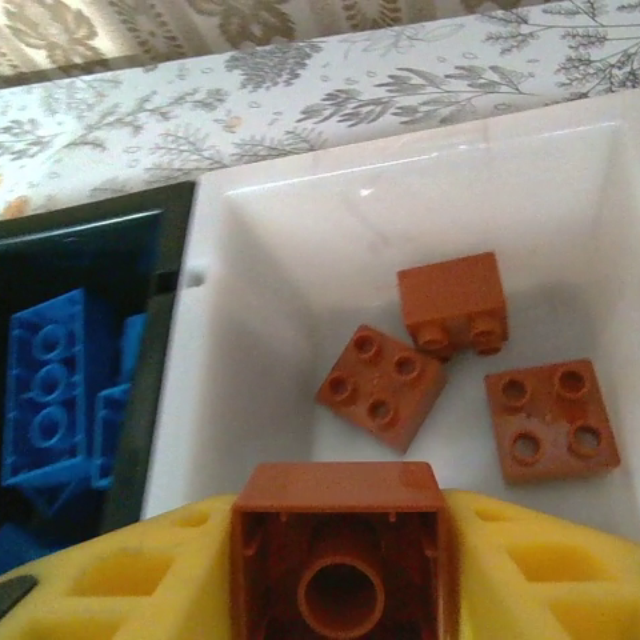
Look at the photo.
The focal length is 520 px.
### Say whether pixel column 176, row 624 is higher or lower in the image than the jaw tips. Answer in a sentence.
Pixel column 176, row 624 is lower in the image.

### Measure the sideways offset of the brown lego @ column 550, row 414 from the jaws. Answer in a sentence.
The horizontal offset in the image from the tool tip to the brown lego @ column 550, row 414 is 6.1 cm to the right.

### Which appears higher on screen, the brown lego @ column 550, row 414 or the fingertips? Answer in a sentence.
The brown lego @ column 550, row 414 is higher in the shot.

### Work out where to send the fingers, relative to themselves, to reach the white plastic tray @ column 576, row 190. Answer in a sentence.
My fingers reach the white plastic tray @ column 576, row 190 once I move 6.2 cm to the right, 4.5 cm up and 6.6 cm forward.

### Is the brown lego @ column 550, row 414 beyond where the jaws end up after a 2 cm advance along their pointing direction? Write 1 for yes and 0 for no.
1

